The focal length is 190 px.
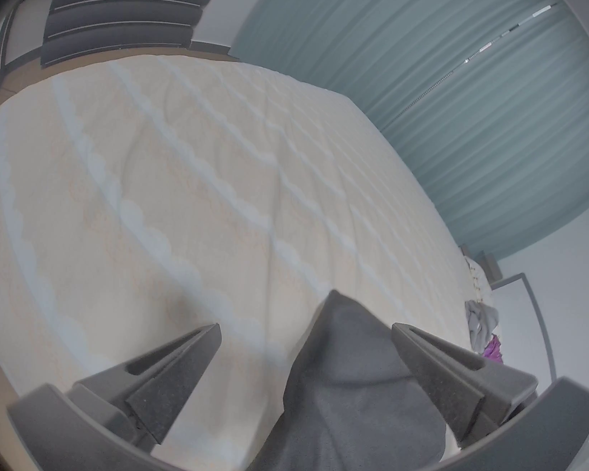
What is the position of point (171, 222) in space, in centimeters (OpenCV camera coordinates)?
(-8.9, -1.0, 12.1)

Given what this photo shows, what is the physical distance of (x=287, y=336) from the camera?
13.5cm

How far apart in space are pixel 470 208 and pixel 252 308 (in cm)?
187.6

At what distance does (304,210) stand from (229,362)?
16.4 cm

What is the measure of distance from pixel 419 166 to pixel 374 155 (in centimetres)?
103.8

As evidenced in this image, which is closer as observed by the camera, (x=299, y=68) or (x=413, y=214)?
(x=413, y=214)

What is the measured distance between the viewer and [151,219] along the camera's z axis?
0.370 ft

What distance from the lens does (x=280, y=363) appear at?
12.1cm

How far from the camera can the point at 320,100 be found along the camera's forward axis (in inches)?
20.62

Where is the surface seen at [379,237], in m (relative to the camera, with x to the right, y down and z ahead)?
(0.142, 0.004, 0.296)

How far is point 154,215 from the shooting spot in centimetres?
11.5

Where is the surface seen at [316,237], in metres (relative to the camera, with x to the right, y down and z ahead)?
(0.024, 0.002, 0.203)

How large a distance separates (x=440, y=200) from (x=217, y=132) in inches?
68.19

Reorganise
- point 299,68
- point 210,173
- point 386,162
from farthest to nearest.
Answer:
point 299,68 → point 386,162 → point 210,173

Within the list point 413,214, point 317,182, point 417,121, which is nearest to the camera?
point 317,182

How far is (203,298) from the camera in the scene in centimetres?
11.3

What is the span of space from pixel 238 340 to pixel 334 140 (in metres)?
0.411

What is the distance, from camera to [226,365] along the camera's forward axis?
0.329 ft

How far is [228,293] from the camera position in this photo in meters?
0.124

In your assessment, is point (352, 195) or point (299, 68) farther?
point (299, 68)

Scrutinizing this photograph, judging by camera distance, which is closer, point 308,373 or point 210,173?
point 308,373

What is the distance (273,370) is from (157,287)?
96 mm

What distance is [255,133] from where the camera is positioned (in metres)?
0.225
